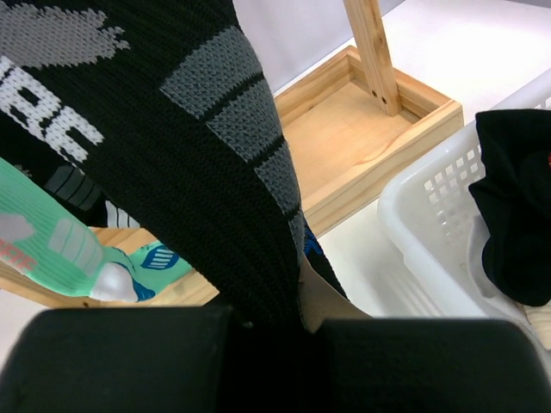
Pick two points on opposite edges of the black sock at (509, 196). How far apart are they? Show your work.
Real size ≈ 13.3 cm
Edges: (509, 110), (509, 296)
Size in the image = 296 - 110 = 186 px
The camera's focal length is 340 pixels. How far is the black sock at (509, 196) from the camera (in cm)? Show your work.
Depth = focal length · real size / size in the image = 340 · 13.3 / 186 = 24.3 cm
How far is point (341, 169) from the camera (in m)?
0.440
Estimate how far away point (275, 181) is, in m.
0.080
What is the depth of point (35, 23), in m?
0.063
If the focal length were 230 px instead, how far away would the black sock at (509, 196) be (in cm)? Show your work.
Depth = focal length · real size / size in the image = 230 · 13.3 / 186 = 16.4 cm
